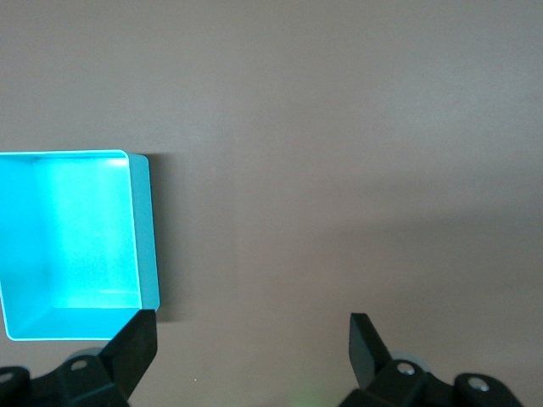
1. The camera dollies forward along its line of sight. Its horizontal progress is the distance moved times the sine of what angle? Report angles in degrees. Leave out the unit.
8
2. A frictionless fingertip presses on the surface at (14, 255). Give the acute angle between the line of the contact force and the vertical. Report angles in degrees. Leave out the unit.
86
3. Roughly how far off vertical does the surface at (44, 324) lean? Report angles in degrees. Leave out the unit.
4
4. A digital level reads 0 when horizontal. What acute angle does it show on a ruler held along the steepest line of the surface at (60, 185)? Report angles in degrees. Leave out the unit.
0
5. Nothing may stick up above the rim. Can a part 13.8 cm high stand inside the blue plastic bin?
no
